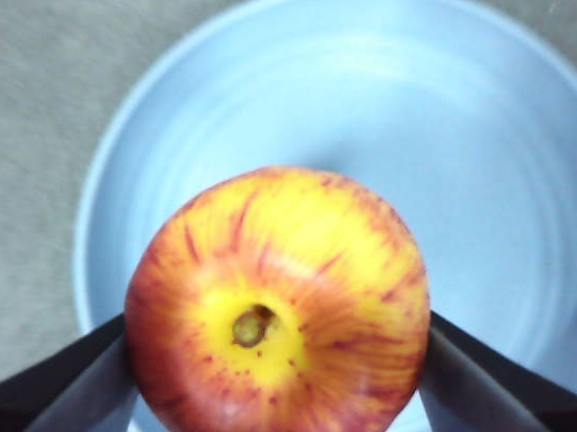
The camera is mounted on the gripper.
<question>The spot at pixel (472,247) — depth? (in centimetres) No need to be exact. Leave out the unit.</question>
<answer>19</answer>
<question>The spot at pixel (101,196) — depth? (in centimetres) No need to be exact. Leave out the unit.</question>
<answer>19</answer>
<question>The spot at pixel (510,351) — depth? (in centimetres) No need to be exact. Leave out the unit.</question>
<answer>19</answer>
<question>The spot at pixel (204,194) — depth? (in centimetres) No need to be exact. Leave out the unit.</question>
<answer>10</answer>
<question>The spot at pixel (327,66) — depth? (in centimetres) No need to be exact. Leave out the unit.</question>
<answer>20</answer>
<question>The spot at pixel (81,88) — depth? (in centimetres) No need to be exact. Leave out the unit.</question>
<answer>19</answer>
